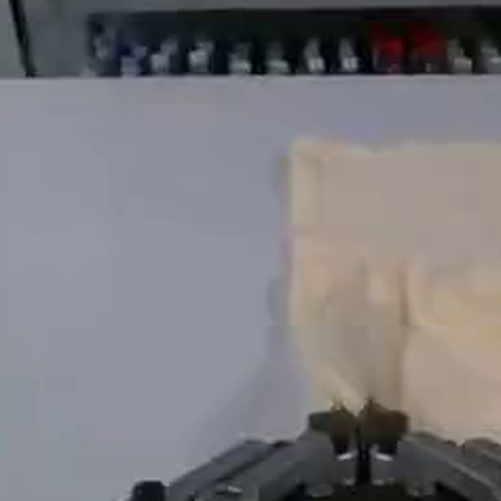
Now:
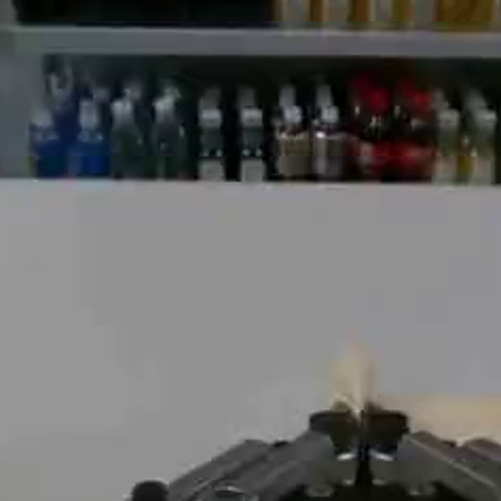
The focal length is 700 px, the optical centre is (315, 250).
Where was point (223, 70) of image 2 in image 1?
[252, 28]
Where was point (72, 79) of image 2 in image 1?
[115, 40]
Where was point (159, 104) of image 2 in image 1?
[193, 56]
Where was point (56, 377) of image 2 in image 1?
[107, 189]
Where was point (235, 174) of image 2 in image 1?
hidden
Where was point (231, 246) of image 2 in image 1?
[243, 117]
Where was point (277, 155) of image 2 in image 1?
hidden
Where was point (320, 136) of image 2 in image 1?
hidden
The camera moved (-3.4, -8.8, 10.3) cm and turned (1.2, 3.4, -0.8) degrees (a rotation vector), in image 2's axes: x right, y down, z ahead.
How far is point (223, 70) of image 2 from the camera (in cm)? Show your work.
In image 1: (252, 28)
Lens distortion: small
With the camera's turn undone = (252, 28) rotated by (-1.2, -3.4, 0.8) degrees = (213, 41)
Shift in y = 41 - 70 = -29 px
Pixels from centre = 41 - 250 = -209 px
Depth = (focal length * move down - pixels from centre * move ahead) / shift = (700 * (-8.8) - (-209) * 10.3) / (-29) = (-6160 - (-2152.7)) / (-29) = -4007.3 / (-29) = 138.2 cm
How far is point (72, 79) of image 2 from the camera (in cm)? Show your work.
In image 1: (115, 40)
Lens distortion: small
With the camera's turn undone = (115, 40) rotated by (-1.2, -3.4, 0.8) degrees = (74, 49)
Shift in y = 49 - 79 = -30 px
Pixels from centre = 49 - 250 = -201 px
Depth = (focal length * move down - pixels from centre * move ahead) / shift = (700 * (-8.8) - (-201) * 10.3) / (-30) = (-6160 - (-2070.3)) / (-30) = -4089.7 / (-30) = 136.3 cm
